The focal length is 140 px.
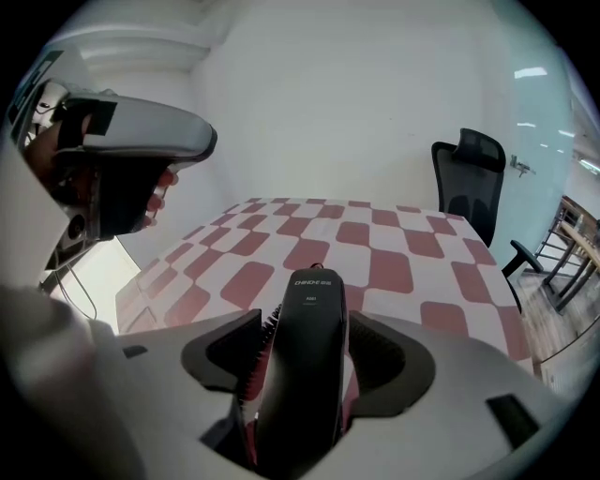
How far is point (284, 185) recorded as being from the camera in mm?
1050

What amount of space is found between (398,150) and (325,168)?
18.24 inches

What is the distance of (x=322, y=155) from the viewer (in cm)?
82.6

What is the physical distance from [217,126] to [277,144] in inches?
24.30

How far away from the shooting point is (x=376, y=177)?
0.78 m

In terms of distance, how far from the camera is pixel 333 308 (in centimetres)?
10.9

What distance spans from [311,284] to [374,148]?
91.3 cm

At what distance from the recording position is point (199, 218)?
1194 mm

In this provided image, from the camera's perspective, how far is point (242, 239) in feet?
1.04

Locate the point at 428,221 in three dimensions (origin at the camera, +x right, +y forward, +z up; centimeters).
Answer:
(31.2, 27.6, 4.6)

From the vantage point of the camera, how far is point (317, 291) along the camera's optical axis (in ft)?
0.39

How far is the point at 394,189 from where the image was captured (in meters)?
0.78

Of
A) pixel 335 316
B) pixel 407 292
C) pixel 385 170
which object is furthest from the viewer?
pixel 385 170

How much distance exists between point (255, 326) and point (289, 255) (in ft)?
0.53

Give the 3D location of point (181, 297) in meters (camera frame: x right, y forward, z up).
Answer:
(-0.208, 0.193, -0.099)

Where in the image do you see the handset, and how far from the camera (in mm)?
(314, 301), 111 mm

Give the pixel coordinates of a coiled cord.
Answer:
(264, 342)

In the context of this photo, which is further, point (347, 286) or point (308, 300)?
point (347, 286)

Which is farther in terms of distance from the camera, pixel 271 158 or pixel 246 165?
pixel 246 165
